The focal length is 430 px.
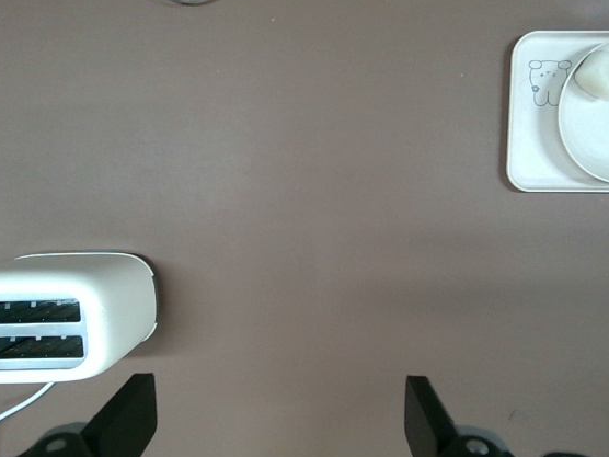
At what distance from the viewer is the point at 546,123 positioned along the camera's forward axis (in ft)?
1.99

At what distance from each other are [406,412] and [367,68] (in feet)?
1.80

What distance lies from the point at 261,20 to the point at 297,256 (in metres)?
0.34

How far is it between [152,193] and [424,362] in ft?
1.56

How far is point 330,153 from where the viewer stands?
2.020 feet

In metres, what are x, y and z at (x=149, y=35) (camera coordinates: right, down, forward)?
(-0.220, -0.273, 0.607)

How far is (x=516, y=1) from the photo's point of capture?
23.60 inches

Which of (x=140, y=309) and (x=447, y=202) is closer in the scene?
(x=140, y=309)

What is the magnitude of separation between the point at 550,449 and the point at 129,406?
73.6cm

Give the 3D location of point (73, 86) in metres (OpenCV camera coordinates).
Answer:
(-0.331, -0.204, 0.612)

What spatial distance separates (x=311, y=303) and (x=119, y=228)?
304 millimetres

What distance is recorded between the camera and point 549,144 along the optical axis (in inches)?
23.96

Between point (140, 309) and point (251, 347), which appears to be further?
point (251, 347)

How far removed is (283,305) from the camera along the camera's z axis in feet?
2.07

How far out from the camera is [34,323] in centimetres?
49.5

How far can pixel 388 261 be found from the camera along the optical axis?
0.63 m

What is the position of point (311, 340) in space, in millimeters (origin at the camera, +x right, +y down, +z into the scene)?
(11, 168, 635)

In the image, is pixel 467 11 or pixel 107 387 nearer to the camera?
pixel 467 11

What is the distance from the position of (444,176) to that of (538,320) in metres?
0.26

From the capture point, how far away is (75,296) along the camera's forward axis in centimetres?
47.1

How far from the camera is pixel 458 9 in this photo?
601 millimetres
